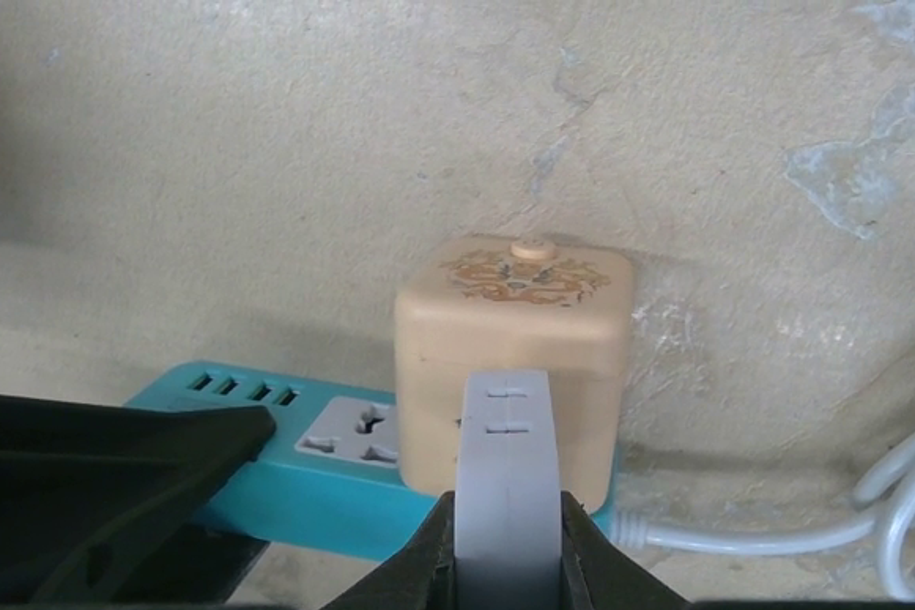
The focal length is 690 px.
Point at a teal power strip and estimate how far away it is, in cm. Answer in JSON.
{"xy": [312, 500], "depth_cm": 20.1}
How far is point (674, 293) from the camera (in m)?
0.204
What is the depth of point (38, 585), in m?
0.137
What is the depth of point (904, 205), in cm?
18.2
